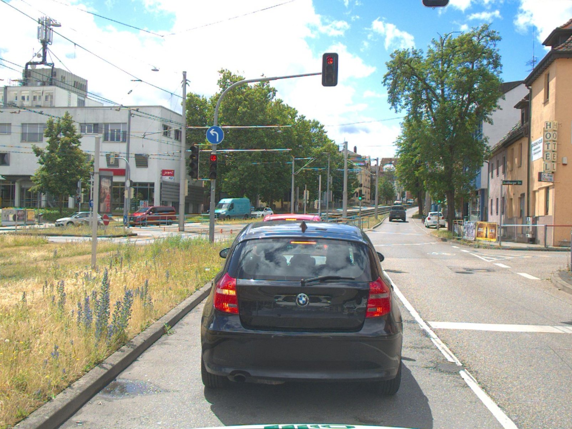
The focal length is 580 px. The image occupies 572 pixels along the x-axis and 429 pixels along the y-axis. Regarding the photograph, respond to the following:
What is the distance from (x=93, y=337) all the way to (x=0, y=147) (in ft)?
248

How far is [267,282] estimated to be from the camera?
4415mm

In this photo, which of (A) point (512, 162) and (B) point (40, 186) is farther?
(B) point (40, 186)

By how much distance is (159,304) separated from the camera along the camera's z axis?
799 cm

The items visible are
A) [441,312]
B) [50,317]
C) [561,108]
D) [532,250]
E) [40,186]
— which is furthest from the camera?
[40,186]

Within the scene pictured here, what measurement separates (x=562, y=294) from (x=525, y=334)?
4.44m

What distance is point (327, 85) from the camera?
60.9ft

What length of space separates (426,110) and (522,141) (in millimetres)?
10294

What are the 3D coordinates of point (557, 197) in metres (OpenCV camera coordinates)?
(12.52, -0.76, 26.78)

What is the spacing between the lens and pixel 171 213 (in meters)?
57.9

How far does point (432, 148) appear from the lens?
126 ft

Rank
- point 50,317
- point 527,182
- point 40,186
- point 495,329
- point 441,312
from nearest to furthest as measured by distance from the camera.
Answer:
point 50,317, point 495,329, point 441,312, point 527,182, point 40,186

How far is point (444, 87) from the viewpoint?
37.3 meters

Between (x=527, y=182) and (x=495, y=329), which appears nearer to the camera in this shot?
(x=495, y=329)

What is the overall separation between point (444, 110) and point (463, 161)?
375 centimetres

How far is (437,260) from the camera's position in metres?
19.5

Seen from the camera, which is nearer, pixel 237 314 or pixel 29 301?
pixel 237 314

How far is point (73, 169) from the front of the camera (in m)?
59.7

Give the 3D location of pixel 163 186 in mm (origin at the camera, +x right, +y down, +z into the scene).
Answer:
(-14594, -3135, 68332)

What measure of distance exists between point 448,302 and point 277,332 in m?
6.43

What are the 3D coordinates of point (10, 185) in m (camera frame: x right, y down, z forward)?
(-34.97, -3.58, 72.78)

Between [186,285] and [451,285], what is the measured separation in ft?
19.4

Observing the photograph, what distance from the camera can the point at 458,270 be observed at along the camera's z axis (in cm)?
1612
